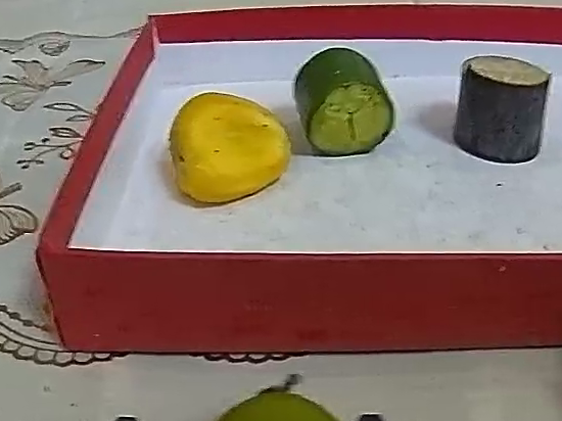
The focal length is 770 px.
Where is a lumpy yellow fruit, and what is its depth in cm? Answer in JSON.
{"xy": [227, 148], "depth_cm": 25.1}
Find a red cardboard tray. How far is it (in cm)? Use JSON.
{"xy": [460, 294], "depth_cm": 18.0}
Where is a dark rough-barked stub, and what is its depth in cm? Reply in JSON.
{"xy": [503, 107], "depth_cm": 25.8}
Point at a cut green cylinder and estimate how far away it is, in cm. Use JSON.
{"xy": [344, 102], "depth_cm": 26.3}
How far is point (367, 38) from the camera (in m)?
0.333
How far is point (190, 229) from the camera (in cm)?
24.7
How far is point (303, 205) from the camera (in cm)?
25.4
